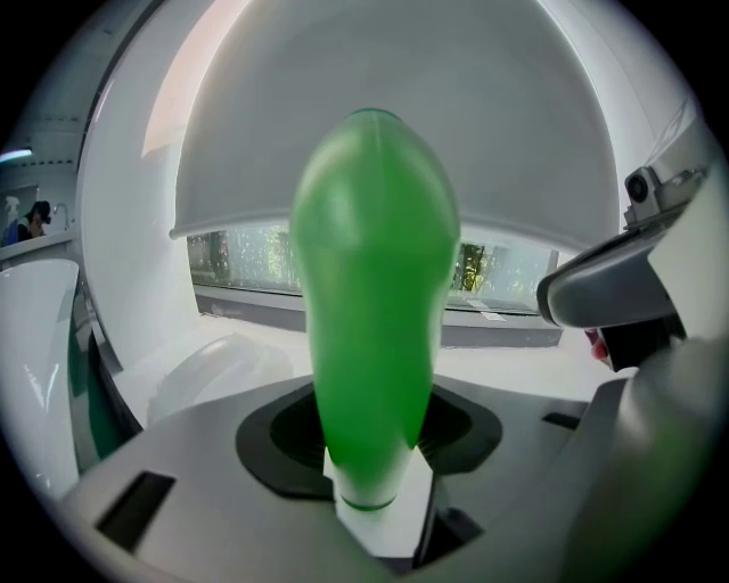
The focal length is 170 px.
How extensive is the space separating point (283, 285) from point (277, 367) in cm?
23.7

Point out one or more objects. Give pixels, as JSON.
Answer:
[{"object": "bottle", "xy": [373, 296]}]

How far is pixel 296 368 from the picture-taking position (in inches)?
9.31

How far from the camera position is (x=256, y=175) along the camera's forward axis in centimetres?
16.9

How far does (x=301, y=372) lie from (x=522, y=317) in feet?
1.558

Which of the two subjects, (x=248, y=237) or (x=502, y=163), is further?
(x=248, y=237)

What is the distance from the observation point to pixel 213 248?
0.426 meters

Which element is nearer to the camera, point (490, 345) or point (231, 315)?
point (490, 345)

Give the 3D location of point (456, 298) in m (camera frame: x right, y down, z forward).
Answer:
(0.225, 0.023, 0.398)

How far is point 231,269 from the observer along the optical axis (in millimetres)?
428

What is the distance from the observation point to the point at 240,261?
0.423 metres

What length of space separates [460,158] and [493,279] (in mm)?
363

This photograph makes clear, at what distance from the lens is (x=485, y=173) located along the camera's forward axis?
132 millimetres

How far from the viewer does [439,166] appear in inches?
5.38

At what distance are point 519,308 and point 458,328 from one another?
9.69 inches

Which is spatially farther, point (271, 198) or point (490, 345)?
point (490, 345)

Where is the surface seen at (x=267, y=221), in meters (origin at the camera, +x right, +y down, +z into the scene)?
(-0.116, -0.080, 0.179)

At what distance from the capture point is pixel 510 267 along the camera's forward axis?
0.373 metres
